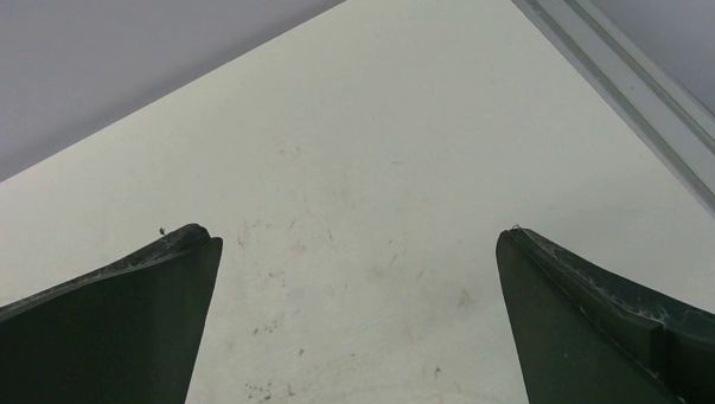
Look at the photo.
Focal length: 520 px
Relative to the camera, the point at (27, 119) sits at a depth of 59.6 centimeters.
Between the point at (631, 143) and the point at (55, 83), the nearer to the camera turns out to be the point at (631, 143).
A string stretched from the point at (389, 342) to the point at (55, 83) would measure 47.1 centimeters.
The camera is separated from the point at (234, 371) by 41.5 centimeters.
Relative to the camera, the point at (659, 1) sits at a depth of 42.7 centimeters.
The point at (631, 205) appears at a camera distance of 37.5 centimeters.
